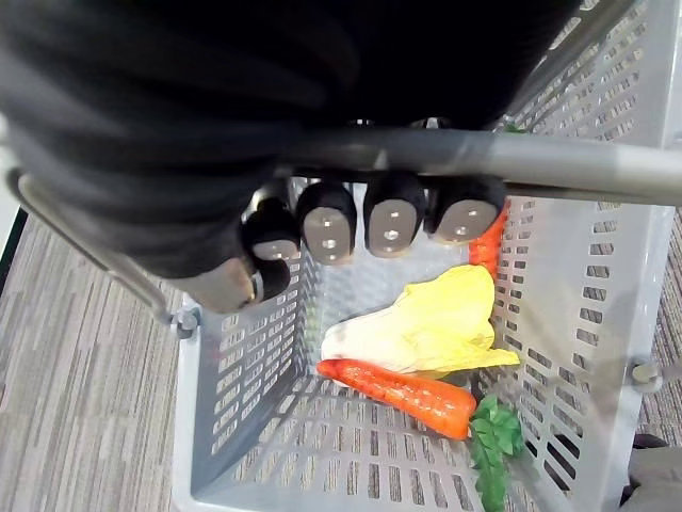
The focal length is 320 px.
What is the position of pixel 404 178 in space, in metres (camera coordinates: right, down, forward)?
(0.017, -0.021, 0.077)

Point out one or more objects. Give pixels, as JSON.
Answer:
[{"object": "light grey plastic basket", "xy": [229, 428]}, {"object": "pale yellow leafy cabbage", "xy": [426, 325]}]

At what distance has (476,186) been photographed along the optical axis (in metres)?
0.076

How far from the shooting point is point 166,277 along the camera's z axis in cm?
7.8

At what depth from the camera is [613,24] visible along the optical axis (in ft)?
0.629

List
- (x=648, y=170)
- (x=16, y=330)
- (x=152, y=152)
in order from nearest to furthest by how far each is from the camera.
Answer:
(x=152, y=152) < (x=648, y=170) < (x=16, y=330)

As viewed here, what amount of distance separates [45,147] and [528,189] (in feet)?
0.319

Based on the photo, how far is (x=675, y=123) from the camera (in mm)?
134

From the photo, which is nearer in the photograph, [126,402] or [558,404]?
[558,404]

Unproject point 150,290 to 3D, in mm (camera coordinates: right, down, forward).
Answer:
(-81, 10, 143)

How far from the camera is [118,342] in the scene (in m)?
0.785

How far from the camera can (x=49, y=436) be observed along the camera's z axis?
2.530 feet

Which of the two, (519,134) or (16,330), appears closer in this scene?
(519,134)

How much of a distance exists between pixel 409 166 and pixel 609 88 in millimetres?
200

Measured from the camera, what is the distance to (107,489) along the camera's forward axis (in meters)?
0.656

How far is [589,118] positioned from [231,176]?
0.819ft

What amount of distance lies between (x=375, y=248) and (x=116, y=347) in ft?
2.942

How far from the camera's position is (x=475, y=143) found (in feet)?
0.242
